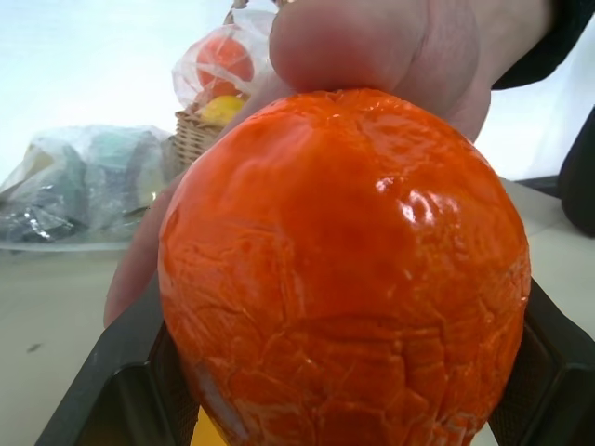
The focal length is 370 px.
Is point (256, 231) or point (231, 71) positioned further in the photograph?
point (231, 71)

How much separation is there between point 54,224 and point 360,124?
39.7 cm

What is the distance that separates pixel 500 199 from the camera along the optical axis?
0.06 meters

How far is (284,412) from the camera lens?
0.181ft

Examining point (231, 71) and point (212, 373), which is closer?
point (212, 373)

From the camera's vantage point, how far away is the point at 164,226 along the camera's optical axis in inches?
2.50

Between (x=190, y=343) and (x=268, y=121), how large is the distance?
0.04 meters

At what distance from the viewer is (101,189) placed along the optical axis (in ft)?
1.27

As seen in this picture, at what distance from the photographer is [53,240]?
370 millimetres

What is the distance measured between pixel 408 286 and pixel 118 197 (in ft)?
1.29

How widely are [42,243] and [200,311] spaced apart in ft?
1.29

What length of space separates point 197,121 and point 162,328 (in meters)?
0.37

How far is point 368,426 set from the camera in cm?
5.5

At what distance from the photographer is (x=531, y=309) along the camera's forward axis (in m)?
0.07

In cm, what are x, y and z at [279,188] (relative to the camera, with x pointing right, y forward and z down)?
(-0.3, 5.5, -0.5)

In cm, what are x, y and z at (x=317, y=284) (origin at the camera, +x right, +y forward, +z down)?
(0.3, 5.0, 0.8)

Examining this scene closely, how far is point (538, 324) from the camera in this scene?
2.49 inches

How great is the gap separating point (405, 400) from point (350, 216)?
0.03 metres

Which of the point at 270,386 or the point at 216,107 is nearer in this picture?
the point at 270,386

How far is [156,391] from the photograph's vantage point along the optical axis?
60mm

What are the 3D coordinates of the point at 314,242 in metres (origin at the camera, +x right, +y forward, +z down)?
(0.002, 0.052, 0.003)
